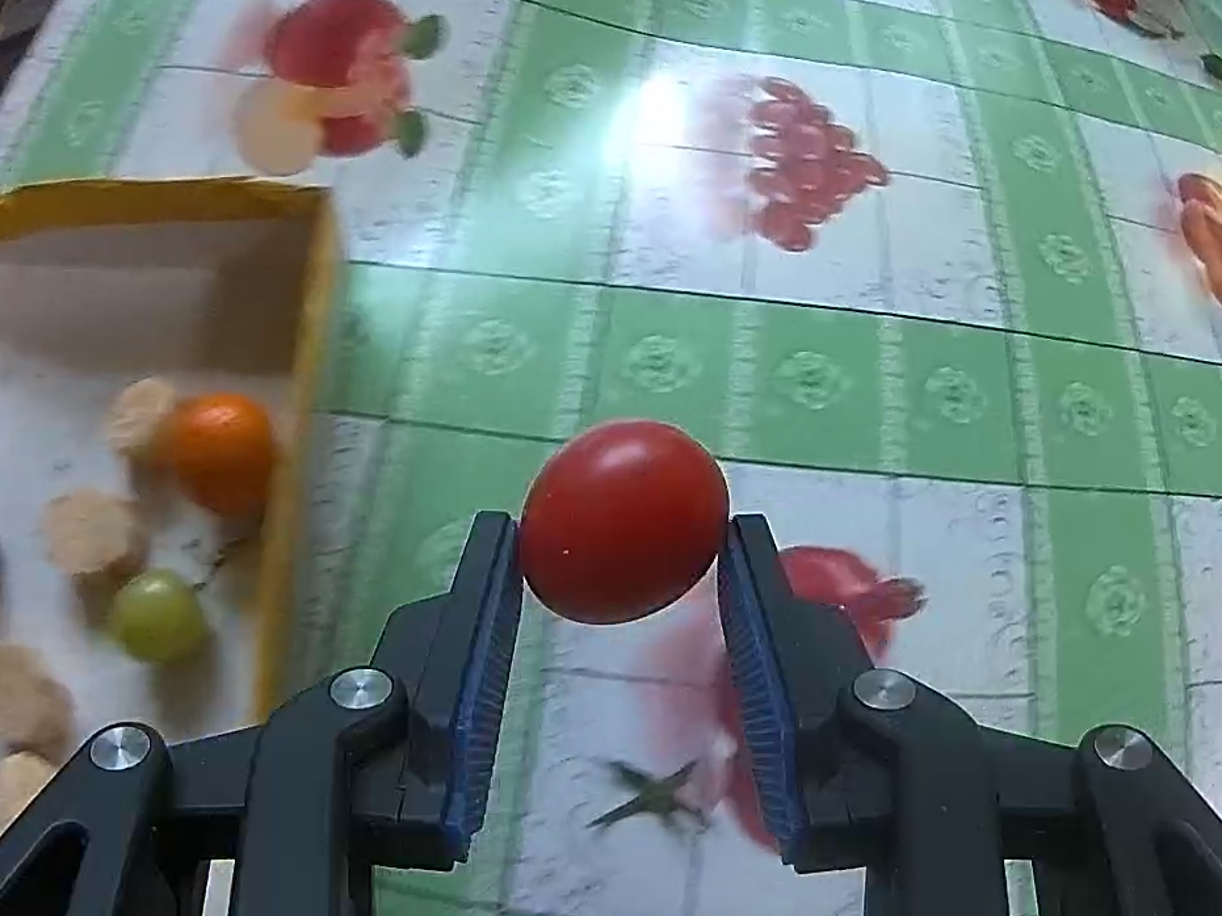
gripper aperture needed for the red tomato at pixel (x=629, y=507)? It measures about 29 millimeters.
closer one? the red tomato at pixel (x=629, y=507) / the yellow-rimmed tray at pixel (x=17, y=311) I'd say the red tomato.
